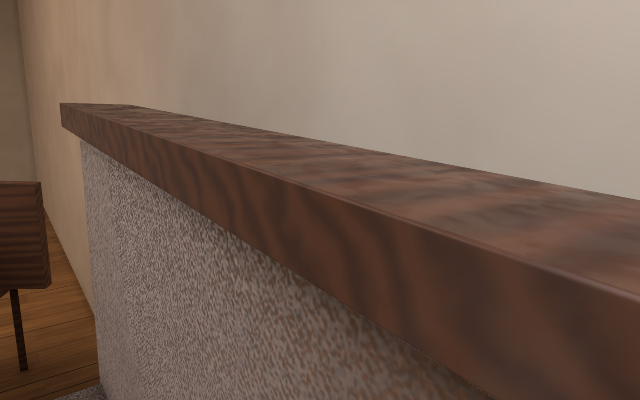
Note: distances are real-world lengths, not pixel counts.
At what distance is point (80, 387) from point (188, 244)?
1.845m

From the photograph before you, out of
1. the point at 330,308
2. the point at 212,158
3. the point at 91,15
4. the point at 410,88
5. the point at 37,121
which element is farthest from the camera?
the point at 37,121

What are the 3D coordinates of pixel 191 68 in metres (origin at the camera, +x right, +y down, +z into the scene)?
(-0.279, -0.285, 0.913)

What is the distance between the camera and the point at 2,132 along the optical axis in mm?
4507

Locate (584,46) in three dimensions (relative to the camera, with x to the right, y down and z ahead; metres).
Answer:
(0.199, -0.115, 0.316)

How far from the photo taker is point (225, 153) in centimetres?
29.5

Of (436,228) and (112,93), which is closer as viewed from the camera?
(436,228)

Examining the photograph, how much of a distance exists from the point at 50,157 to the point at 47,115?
351mm

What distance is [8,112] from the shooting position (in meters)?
4.500

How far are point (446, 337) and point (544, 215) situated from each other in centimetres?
6.8

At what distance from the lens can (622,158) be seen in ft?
0.998

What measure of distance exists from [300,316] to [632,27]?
303mm

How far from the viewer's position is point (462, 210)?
0.174m

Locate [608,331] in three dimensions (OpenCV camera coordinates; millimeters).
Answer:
(74, 34, 108)

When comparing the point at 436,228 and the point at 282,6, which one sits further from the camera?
the point at 282,6

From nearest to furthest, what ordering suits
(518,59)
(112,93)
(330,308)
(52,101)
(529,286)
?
(529,286) → (330,308) → (518,59) → (112,93) → (52,101)

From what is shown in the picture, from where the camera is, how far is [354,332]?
236 mm

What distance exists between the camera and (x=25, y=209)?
1.568m

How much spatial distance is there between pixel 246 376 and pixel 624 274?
0.310 meters

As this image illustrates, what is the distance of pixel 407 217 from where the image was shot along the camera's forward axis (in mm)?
159

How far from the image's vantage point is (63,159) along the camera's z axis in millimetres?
2766

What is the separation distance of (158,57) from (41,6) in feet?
8.076

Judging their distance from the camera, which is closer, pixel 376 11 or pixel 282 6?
pixel 376 11
